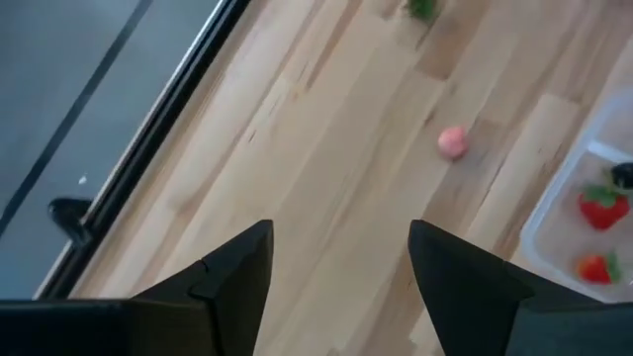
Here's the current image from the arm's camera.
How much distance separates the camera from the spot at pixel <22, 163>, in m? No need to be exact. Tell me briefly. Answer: The camera is separated from the spot at pixel <22, 163> by 1.60 m.
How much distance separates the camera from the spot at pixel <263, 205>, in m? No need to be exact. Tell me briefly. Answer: The camera is separated from the spot at pixel <263, 205> by 0.36 m.
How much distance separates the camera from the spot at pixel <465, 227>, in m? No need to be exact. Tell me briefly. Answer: The camera is separated from the spot at pixel <465, 227> by 0.31 m.
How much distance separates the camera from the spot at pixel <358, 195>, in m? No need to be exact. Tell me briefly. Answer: The camera is separated from the spot at pixel <358, 195> by 0.34 m.
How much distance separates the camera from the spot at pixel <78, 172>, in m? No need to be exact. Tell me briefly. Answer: The camera is separated from the spot at pixel <78, 172> by 1.51 m.
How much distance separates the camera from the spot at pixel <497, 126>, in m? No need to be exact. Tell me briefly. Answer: The camera is separated from the spot at pixel <497, 126> by 0.32 m.
